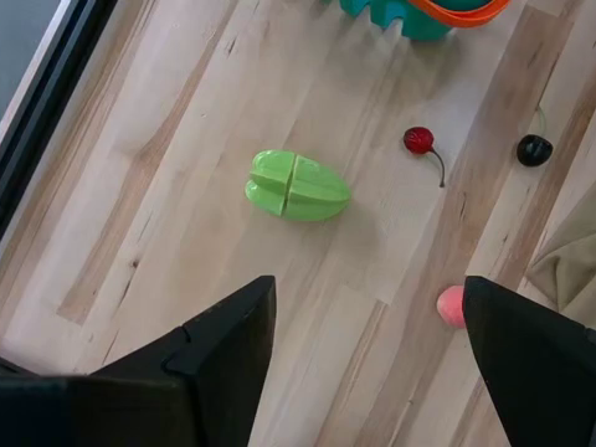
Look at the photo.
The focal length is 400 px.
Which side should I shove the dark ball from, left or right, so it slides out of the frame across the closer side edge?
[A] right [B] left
[B]

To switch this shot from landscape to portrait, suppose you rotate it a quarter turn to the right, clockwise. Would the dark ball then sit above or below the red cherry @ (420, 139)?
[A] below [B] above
[A]

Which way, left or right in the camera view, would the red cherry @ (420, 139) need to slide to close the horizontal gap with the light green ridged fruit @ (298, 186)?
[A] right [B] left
[B]

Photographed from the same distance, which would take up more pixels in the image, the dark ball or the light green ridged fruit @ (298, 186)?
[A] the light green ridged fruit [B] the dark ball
[A]

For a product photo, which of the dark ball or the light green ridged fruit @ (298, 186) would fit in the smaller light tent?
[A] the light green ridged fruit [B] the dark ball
[B]

